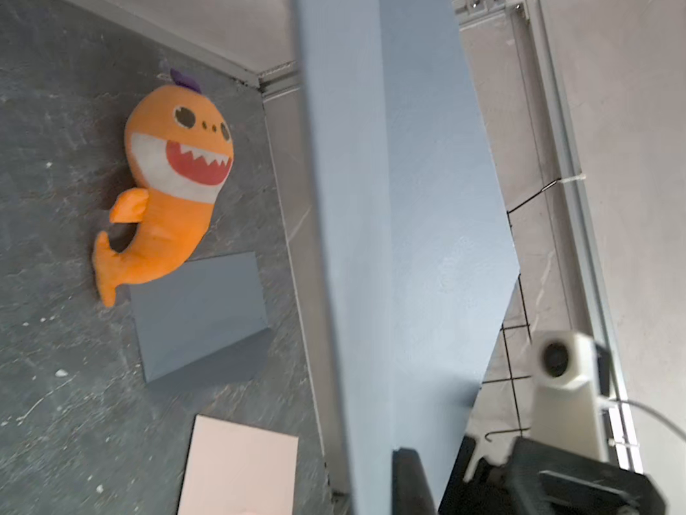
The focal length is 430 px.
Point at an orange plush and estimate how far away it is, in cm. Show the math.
Position in the image: (177, 136)
Endpoints: (143, 282), (195, 83)
Size in the image = √((195 − 143)² + (282 − 83)²) = 206 px
Actual size ≈ 21.1 cm
Depth = focal length × actual size / size in the image = 430 × 21.1 / 206 = 44.0 cm
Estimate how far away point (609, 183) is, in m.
0.655
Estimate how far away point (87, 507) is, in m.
0.378
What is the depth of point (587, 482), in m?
0.195
